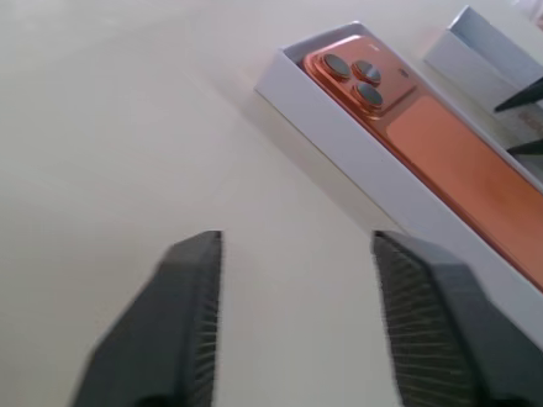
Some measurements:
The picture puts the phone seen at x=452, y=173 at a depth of 22.5 centimetres.
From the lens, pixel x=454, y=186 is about 21.8 centimetres away.
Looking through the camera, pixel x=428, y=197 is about 20.7 centimetres away.
